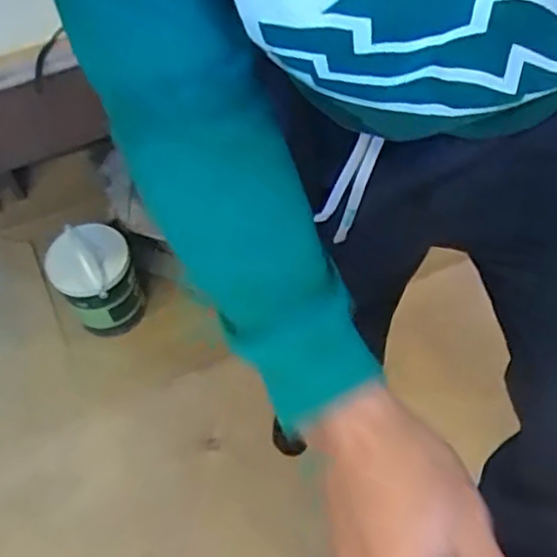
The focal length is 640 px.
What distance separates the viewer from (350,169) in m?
0.617

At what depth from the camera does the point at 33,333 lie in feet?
5.476

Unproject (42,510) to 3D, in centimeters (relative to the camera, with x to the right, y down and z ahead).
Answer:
(-49.2, 48.3, 133.5)

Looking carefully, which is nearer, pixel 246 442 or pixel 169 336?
pixel 246 442

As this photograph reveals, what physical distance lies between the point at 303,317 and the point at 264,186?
3.34 inches

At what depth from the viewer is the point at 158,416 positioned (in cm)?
143.3

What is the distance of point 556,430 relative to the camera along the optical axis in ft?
1.710

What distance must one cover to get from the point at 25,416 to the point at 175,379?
0.349m

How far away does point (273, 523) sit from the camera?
4.126ft

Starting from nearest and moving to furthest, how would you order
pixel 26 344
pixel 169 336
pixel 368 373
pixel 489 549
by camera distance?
pixel 489 549 < pixel 368 373 < pixel 169 336 < pixel 26 344

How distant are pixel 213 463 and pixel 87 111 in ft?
2.456

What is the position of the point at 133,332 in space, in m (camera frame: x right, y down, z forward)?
(-0.343, 0.129, 1.524)

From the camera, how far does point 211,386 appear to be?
1.432 m

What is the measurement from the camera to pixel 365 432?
35.7 cm

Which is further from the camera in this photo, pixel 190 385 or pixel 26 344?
pixel 26 344

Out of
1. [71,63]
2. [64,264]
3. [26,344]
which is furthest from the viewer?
[26,344]

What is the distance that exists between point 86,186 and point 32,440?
28.46 inches

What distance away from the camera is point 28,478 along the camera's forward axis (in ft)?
4.498

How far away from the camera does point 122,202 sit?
1.452 m

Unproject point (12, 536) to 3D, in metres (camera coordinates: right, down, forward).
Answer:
(-0.542, 0.526, 1.303)

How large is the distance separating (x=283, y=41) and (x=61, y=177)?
1.594 m

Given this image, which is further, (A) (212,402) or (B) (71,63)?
(A) (212,402)

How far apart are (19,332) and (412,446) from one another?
1.522 m
